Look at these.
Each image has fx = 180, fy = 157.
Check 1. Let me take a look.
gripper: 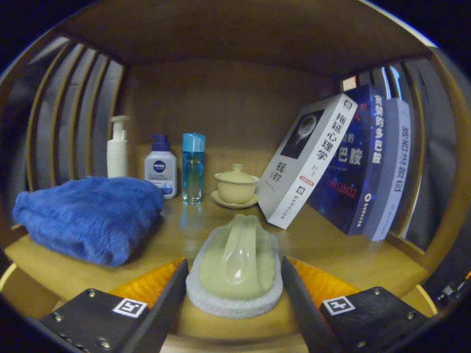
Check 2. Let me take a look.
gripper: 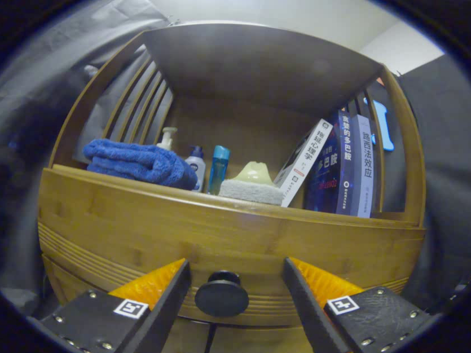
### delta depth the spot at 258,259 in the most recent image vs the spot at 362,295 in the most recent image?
8.4cm

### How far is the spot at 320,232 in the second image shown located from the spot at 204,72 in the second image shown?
51.6cm

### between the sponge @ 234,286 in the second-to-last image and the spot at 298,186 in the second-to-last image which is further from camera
the spot at 298,186 in the second-to-last image

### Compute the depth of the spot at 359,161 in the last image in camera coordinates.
31.8cm

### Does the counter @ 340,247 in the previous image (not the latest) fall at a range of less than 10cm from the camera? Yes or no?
no

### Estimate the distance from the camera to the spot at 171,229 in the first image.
22.8cm

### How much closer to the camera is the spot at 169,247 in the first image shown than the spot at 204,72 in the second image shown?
25.3cm

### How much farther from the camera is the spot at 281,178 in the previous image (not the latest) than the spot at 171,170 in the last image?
5.3cm

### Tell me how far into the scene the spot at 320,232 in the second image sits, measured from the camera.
14.7cm

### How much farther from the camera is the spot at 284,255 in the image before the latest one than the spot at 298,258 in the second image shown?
4.4cm

